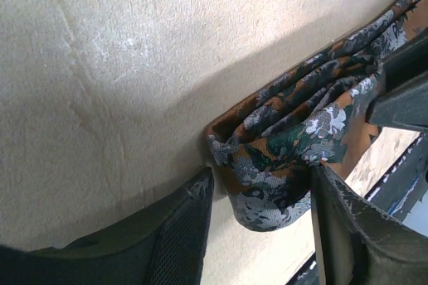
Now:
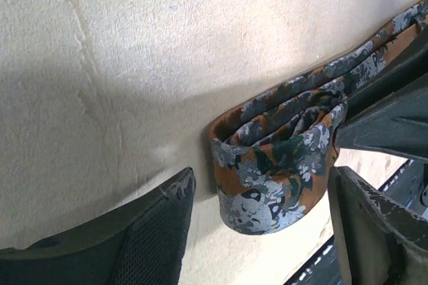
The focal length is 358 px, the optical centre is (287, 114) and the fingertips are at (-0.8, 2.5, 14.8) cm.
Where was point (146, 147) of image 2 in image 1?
[151, 156]
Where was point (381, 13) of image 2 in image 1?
out of view
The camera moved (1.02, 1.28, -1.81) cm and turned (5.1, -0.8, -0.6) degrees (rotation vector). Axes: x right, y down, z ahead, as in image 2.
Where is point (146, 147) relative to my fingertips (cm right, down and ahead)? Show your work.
In image 1: (151, 156)
Lens distortion: small
Corrected for the turn = (151, 156) rotated by (-5.1, 0.8, 0.6) degrees = (154, 187)
Parallax in y = 187 − 147 = 40 px
Pixels from centre = 187 − 114 = 73 px
Depth = (focal length × move down − pixels from centre × move ahead) / parallax = (358 × 1.28 − 73 × (-1.81)) / 40 = (458.24 − (-132.13)) / 40 = 590.37 / 40 = 14.8 cm
Right of the camera = (x − centre x) × depth / focal length = (146 − 287) × 14.8 / 358 = -5.8 cm
Down from the camera = (y − centre y) × depth / focal length = (147 − 114) × 14.8 / 358 = 1.4 cm
From the fingertips = (right, down, depth) − fingertips = (-5.8, 1.4, 14.8) − (-0.8, 2.5, 14.8) = (-5.0, -1.1, 0.0) cm
Between the fingers? no
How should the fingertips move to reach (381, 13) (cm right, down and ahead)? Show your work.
In image 1: out of view, so can't triangulate
Estimated depth ≈ 27.5 cm
Right of the camera = (x − centre x) × depth / focal length = (381 − 287) × 27.5 / 358 = 7.2 cm
Down from the camera = (y − centre y) × depth / focal length = (13 − 114) × 27.5 / 358 = -7.8 cm
From the fingertips = (right, down, depth) − fingertips = (7.2, -7.8, 27.5) − (-0.8, 2.5, 14.8) = (8.0, -10.3, 12.7) cm
Between the fingers? no
